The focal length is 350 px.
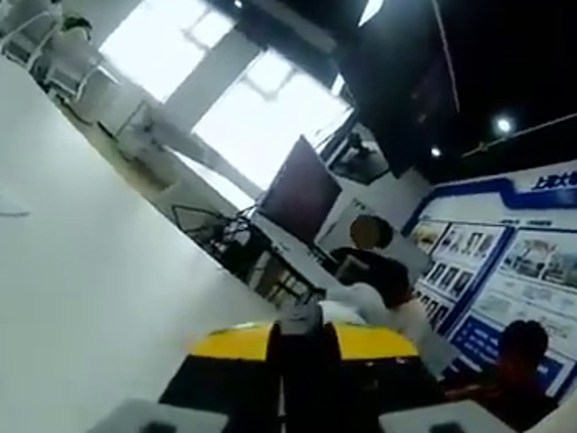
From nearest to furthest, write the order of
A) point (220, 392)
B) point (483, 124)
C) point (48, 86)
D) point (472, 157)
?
1. point (220, 392)
2. point (48, 86)
3. point (483, 124)
4. point (472, 157)

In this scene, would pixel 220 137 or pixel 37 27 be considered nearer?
pixel 37 27

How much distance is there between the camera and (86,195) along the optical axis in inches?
19.43

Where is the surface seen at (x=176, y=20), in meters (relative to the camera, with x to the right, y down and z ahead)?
(-1.720, -2.874, 4.420)

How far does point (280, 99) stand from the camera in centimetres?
461.3

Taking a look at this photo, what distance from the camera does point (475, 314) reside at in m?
2.122

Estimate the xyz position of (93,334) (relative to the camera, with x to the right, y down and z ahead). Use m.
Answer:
(-0.169, 0.108, 0.259)

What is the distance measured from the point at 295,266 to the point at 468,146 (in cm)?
388.5

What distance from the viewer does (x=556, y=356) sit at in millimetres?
1225

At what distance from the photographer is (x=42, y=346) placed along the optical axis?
0.196m

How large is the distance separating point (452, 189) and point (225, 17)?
404.0cm

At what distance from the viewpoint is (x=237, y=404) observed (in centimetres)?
7.3

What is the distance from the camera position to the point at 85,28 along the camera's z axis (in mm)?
2459

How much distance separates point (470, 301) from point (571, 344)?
1110 millimetres

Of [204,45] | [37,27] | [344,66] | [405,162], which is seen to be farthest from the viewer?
[204,45]

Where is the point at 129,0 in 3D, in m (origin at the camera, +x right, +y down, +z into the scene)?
(-2.534, -3.266, 4.254)

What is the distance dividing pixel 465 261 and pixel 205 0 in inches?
196.24

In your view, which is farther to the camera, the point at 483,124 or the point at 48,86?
the point at 483,124

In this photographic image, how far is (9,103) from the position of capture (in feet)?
1.560

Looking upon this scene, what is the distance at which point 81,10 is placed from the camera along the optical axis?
4.116 m

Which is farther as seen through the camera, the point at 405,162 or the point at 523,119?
the point at 523,119

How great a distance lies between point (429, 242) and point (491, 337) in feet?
6.448

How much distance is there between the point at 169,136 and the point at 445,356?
4.061m
